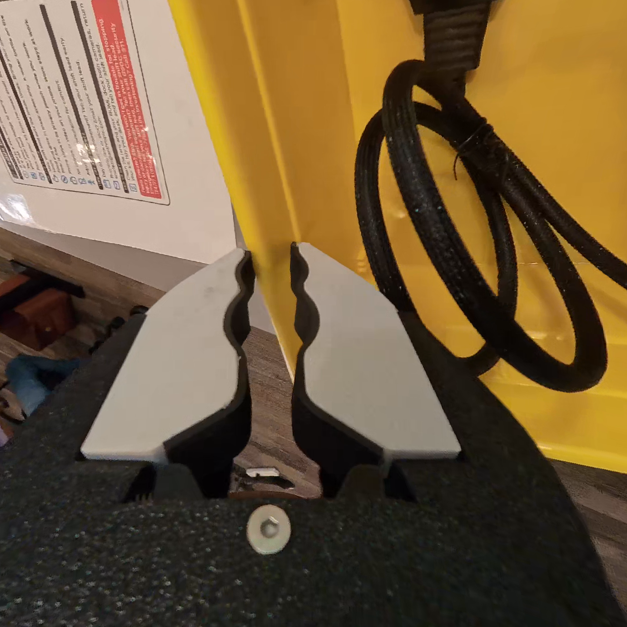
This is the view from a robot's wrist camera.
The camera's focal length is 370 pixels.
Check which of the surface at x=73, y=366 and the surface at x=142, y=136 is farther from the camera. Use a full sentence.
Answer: Of the surface at x=73, y=366 and the surface at x=142, y=136, the camera is farther from the surface at x=73, y=366.
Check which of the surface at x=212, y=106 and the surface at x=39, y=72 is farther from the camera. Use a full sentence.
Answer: Of the surface at x=212, y=106 and the surface at x=39, y=72, the camera is farther from the surface at x=39, y=72.
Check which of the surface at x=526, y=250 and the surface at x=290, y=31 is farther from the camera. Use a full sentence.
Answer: Of the surface at x=526, y=250 and the surface at x=290, y=31, the camera is farther from the surface at x=526, y=250.
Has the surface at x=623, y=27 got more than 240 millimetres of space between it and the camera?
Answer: No.
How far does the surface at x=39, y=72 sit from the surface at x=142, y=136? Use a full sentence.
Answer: The real-world distance between the surface at x=142, y=136 and the surface at x=39, y=72 is approximately 88 millimetres.
